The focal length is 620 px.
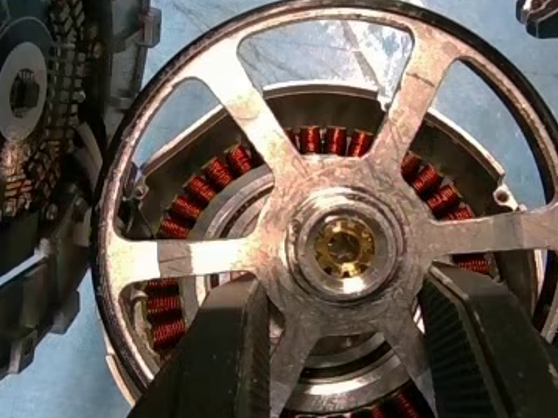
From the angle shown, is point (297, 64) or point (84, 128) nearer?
point (84, 128)

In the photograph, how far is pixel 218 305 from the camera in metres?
0.082

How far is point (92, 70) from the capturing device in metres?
0.116

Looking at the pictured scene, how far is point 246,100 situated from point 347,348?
0.052 meters

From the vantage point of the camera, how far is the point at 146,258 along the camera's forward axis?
3.97 inches

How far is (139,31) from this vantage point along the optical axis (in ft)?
0.420

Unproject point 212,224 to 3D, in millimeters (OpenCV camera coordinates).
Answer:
(-13, 3, 117)

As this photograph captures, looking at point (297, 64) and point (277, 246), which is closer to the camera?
point (277, 246)

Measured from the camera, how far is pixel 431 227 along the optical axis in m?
0.096

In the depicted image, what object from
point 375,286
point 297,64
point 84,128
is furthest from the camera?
point 297,64

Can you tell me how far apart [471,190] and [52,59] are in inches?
3.15

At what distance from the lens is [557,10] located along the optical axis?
0.119 metres

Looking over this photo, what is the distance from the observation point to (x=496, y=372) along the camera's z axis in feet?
0.229

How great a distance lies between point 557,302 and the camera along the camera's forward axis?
0.334ft

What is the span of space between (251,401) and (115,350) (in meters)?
0.043

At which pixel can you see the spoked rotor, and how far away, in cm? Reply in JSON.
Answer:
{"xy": [344, 244], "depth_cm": 9.6}

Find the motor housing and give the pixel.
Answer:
[195, 300]

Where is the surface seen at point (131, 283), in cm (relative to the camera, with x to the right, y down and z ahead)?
(-2.4, 1.2, 10.1)

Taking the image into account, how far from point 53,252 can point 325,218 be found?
0.051 m
